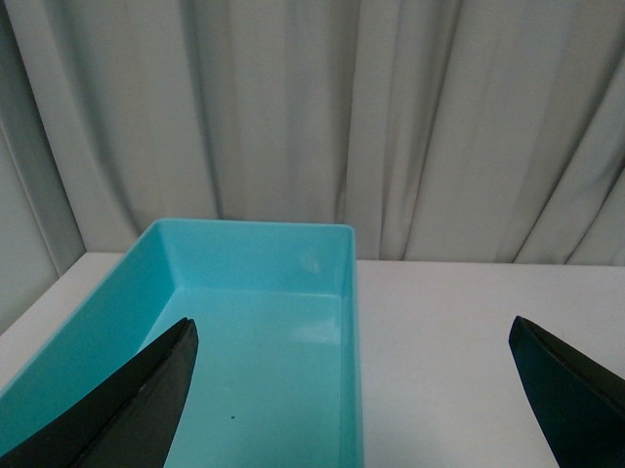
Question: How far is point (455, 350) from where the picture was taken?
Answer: 433mm.

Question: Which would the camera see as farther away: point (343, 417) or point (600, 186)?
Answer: Point (600, 186).

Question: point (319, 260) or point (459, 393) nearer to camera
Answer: Point (459, 393).

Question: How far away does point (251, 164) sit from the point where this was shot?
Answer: 478mm.

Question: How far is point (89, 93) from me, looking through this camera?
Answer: 445mm.

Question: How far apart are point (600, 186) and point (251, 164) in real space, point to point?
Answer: 446mm.

